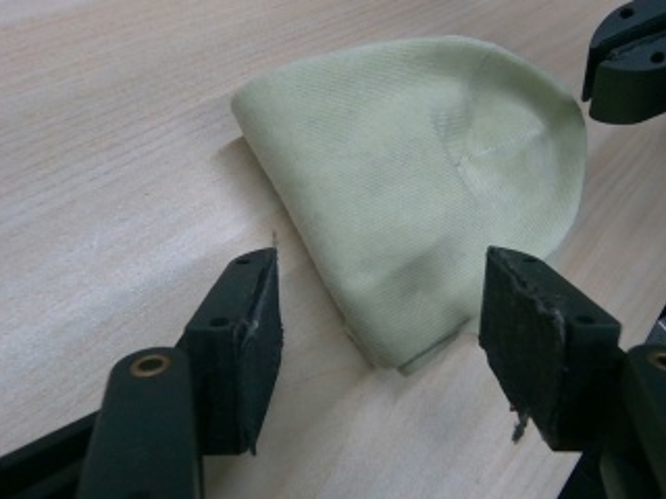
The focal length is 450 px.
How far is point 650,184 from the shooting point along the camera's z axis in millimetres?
200

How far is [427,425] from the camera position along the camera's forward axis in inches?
4.69

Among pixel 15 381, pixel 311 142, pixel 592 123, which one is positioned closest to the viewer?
pixel 15 381

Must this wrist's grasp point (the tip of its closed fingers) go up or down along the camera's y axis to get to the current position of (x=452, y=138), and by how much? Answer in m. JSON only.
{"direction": "up", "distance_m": 0.041}

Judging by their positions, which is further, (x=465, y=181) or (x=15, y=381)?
(x=465, y=181)

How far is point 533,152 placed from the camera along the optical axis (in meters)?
0.148

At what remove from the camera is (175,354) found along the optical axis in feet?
0.216

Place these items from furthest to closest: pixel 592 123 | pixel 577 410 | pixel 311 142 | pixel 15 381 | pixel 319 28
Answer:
1. pixel 592 123
2. pixel 319 28
3. pixel 311 142
4. pixel 15 381
5. pixel 577 410

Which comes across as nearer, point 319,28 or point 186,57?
point 186,57

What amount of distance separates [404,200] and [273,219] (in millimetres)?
37

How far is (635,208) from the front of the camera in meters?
0.189

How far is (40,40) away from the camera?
0.400 feet

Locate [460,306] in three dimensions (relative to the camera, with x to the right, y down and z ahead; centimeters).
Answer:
(3.1, 1.4, 10.8)

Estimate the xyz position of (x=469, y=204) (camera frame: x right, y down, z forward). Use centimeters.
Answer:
(3.7, -1.2, 12.1)

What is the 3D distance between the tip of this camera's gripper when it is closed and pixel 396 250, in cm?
1.0

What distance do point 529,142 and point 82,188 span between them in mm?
133

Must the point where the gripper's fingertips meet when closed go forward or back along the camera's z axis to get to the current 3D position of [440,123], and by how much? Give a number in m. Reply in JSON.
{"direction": "forward", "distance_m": 0.020}

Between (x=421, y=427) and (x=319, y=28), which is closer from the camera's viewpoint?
(x=421, y=427)

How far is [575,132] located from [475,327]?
77 mm

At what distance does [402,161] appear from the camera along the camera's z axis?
12.5 centimetres

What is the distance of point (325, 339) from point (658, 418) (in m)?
0.078

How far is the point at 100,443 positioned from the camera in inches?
2.02

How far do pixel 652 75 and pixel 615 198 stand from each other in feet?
0.304

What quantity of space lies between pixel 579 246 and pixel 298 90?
0.120 metres

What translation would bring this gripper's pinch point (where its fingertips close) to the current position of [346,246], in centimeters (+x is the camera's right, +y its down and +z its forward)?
(-1.0, -0.8, 0.1)

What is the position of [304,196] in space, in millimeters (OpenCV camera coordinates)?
(-7, -14, 116)

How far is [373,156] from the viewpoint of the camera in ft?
0.403
